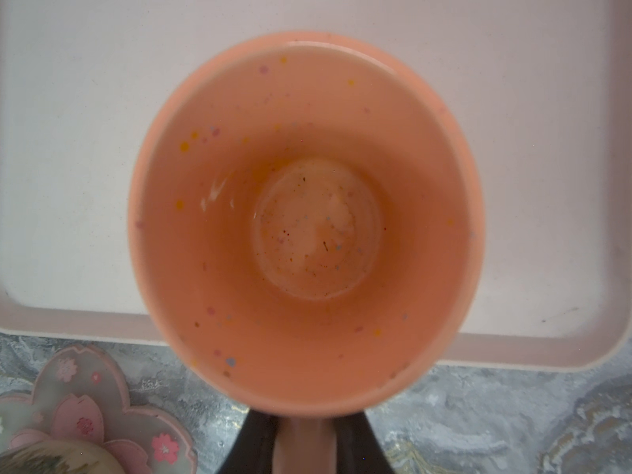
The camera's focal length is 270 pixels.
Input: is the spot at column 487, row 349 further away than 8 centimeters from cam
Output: yes
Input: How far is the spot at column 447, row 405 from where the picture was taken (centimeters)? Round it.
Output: 16 centimeters
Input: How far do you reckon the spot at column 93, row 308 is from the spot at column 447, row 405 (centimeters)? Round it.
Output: 22 centimeters
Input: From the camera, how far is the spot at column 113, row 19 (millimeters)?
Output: 162 millimeters
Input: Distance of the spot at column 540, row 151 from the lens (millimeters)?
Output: 152 millimeters
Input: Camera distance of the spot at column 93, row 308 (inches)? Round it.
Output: 7 inches
